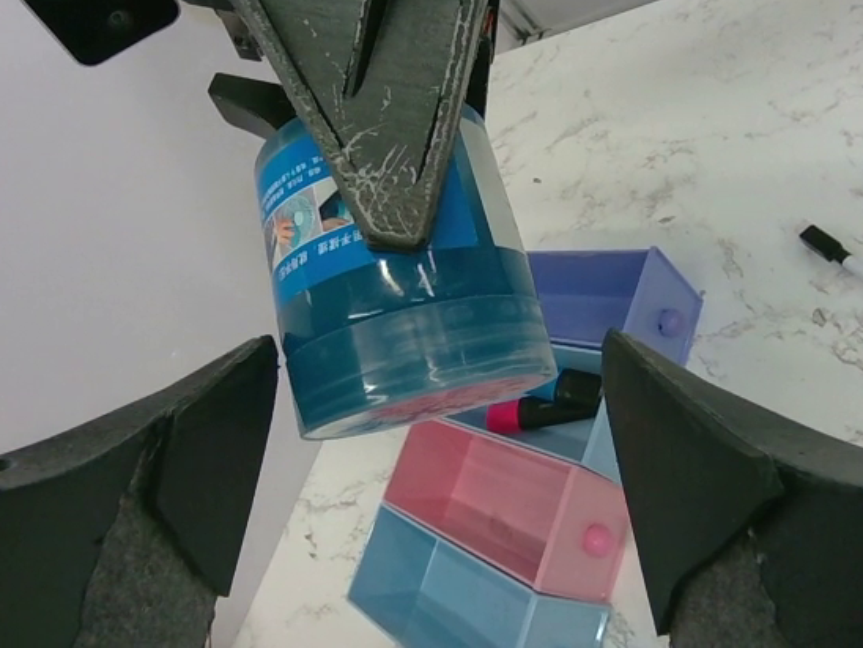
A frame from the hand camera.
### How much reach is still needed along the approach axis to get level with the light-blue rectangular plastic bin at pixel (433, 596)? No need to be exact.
0.03 metres

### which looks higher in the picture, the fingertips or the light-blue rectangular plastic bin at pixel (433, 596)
the fingertips

